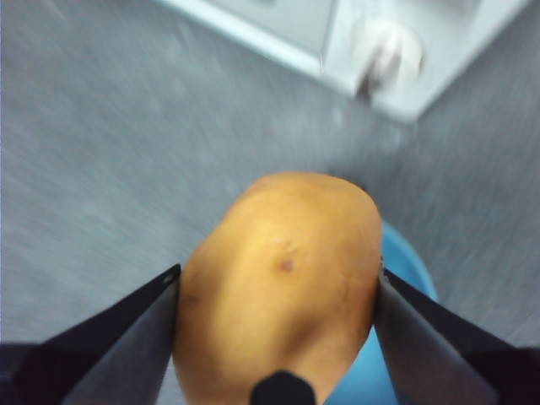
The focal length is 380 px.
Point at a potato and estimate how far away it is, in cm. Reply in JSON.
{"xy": [278, 286], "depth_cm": 9.0}
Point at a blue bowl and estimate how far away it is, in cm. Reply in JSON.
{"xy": [366, 384], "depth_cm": 20.7}
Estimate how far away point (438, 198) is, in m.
0.254
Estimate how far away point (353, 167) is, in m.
0.258
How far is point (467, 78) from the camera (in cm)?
27.1
